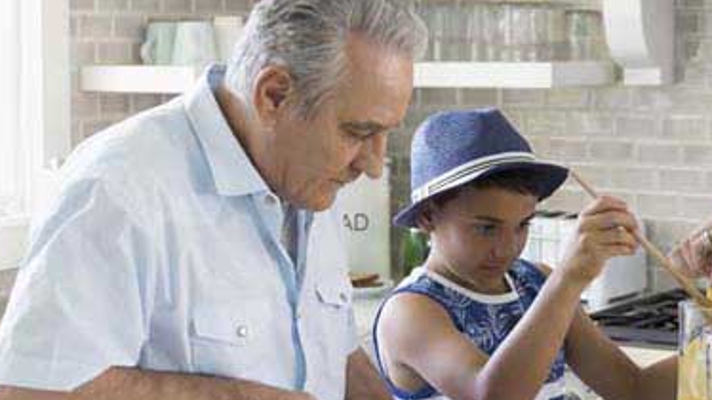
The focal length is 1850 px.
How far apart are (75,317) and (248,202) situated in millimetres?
319

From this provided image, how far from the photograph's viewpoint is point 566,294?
2.75 meters

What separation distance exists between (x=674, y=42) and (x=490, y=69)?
52cm

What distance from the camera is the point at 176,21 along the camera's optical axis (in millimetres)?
4921

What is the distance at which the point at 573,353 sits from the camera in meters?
3.07

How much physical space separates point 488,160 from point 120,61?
2.23 m

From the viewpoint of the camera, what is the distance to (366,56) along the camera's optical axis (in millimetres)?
2318

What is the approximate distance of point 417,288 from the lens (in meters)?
2.93

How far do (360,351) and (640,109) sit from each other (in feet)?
7.68

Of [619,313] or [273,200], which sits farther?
[619,313]

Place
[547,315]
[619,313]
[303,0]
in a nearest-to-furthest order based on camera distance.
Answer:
1. [303,0]
2. [547,315]
3. [619,313]

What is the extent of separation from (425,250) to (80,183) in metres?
2.88

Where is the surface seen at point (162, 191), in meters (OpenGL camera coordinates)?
(-0.24, 0.01, -2.31)

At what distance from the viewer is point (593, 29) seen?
15.7ft

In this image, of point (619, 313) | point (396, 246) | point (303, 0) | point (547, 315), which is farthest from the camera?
point (396, 246)

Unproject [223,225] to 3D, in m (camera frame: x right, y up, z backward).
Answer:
(-0.17, -0.03, -2.39)

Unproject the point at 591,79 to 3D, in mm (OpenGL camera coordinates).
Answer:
(599, 309, -4692)

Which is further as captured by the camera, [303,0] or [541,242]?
[541,242]

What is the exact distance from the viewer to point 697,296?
2595 mm

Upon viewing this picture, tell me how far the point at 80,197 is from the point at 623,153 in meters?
2.86

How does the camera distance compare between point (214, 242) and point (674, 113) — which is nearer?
point (214, 242)

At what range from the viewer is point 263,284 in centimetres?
242

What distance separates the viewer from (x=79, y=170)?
2296 mm
